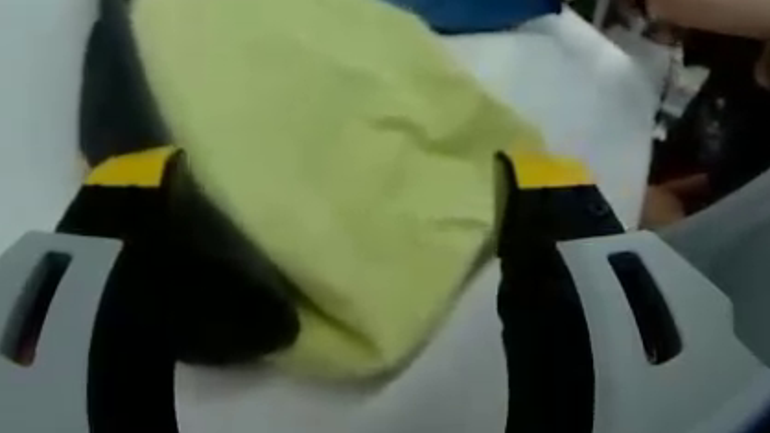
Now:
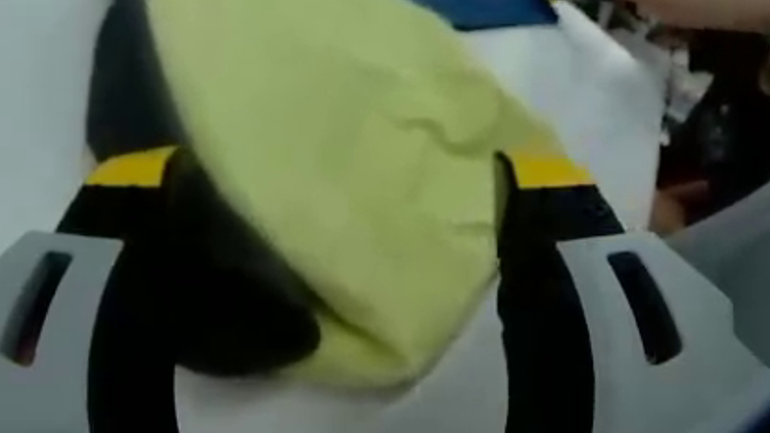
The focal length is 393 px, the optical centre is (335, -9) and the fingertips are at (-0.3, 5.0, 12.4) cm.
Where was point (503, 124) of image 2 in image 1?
[486, 124]
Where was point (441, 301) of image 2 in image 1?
[421, 295]
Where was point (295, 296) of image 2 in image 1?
[279, 291]
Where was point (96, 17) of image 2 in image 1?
[84, 28]
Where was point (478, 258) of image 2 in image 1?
[459, 254]
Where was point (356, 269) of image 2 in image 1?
[338, 266]
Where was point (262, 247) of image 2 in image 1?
[246, 245]
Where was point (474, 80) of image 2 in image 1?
[456, 83]
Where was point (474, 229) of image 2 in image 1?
[457, 225]
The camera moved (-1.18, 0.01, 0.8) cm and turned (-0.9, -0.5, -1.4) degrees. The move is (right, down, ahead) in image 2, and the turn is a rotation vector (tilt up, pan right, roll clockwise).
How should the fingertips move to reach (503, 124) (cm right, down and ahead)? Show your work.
In image 1: (486, 124)
Lens distortion: too large to triangulate
Depth ≈ 26.3 cm
Right of the camera ≈ 12.6 cm
Down from the camera ≈ 10.0 cm
Offset = (right, down, depth) - fingertips = (12.6, 10.0, 26.3) - (-0.3, 5.0, 12.4) = (12.9, 5.0, 13.9) cm
Between the fingers? no
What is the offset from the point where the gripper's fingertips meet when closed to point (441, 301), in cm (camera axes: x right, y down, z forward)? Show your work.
In image 1: (421, 295)
Lens distortion: too large to triangulate
Depth ≈ 13.6 cm
Right of the camera ≈ 5.0 cm
Down from the camera ≈ 14.5 cm
Offset = (right, down, depth) - fingertips = (5.0, 14.5, 13.6) - (-0.3, 5.0, 12.4) = (5.3, 9.5, 1.2) cm
Between the fingers? no
